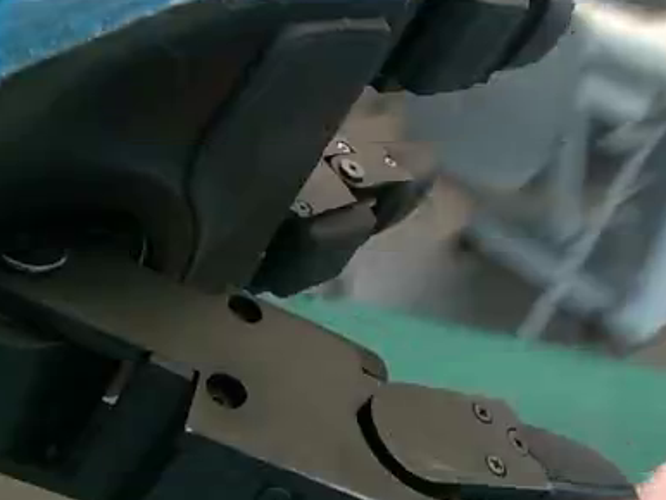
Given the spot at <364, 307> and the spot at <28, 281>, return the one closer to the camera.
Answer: the spot at <28, 281>
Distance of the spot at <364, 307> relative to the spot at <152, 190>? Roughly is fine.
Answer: 459 mm
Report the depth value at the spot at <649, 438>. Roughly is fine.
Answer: 438 mm
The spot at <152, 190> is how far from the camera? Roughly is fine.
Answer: 69 mm
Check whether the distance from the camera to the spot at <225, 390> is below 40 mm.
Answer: no
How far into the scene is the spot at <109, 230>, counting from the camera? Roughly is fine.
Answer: 69 mm
